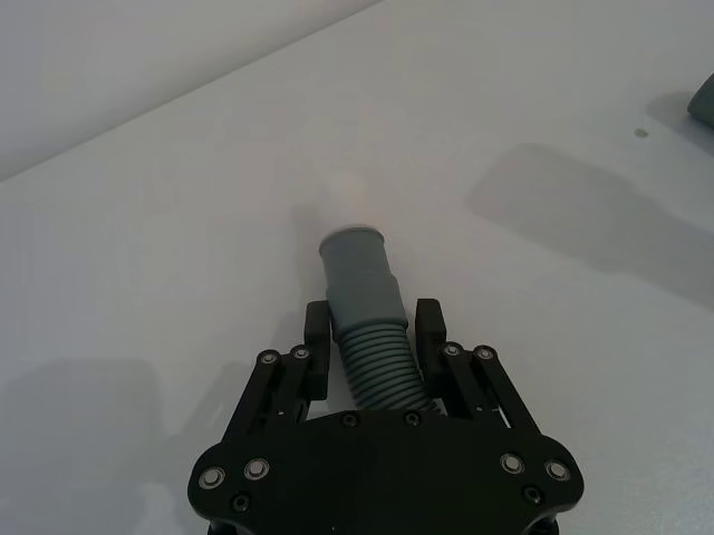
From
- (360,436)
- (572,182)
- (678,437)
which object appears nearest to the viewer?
(360,436)

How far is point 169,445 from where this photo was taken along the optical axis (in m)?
0.16

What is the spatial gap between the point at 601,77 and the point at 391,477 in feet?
0.85

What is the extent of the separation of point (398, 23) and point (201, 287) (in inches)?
8.53

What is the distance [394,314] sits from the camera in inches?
6.09

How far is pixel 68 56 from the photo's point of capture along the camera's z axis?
0.23 meters

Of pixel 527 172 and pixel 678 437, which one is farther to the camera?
pixel 527 172

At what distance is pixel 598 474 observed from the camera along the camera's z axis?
5.74 inches

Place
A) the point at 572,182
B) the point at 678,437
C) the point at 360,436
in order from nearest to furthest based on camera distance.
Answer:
1. the point at 360,436
2. the point at 678,437
3. the point at 572,182

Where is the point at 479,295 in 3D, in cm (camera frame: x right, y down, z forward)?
(5.1, 1.1, 18.1)

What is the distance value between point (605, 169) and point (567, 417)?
127 mm

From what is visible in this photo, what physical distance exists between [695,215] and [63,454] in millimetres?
284

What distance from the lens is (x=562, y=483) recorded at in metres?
0.09

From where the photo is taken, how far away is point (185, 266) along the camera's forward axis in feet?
0.66

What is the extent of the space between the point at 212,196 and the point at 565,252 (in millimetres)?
170

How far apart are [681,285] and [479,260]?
3.34 inches

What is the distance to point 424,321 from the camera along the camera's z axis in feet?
0.51

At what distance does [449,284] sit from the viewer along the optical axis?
0.605ft

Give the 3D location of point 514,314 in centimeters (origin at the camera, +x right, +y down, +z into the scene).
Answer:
(6.4, 1.8, 17.7)

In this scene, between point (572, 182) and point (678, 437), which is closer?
point (678, 437)

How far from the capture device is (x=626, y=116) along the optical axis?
23.5 centimetres

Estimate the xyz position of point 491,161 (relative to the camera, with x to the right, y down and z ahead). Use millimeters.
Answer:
(68, -54, 219)

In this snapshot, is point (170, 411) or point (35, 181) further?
point (35, 181)
